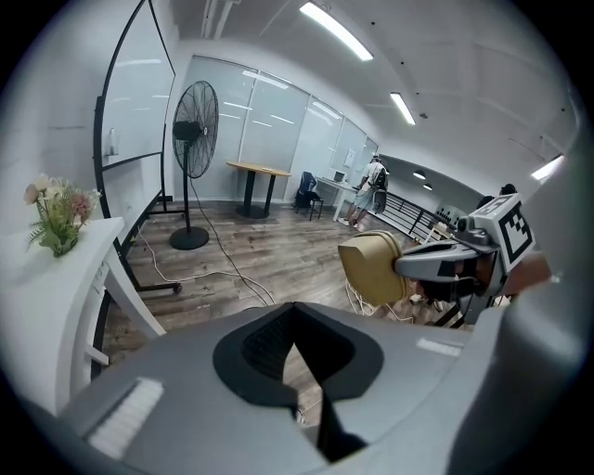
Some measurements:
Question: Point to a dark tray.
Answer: No dark tray visible.

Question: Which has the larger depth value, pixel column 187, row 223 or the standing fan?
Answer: Pixel column 187, row 223.

